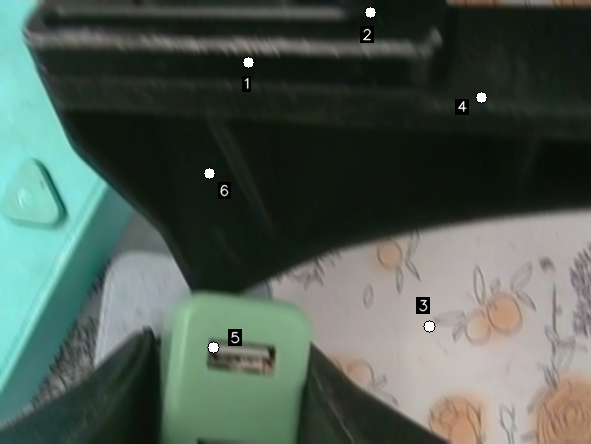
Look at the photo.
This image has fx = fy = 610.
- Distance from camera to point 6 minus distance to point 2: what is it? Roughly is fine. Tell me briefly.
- Roughly 4 centimetres.
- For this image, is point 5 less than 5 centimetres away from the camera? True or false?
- False.
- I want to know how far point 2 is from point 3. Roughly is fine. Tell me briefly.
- Close to 14 centimetres.
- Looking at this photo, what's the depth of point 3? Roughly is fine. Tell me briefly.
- It's roughly 19 centimetres from the lens.
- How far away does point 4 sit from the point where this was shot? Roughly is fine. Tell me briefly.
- 7 centimetres.
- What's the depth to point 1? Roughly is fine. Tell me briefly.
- Point 1 sits about 7 centimetres away.
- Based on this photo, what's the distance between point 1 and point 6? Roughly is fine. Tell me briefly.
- My estimate is 4 centimetres.
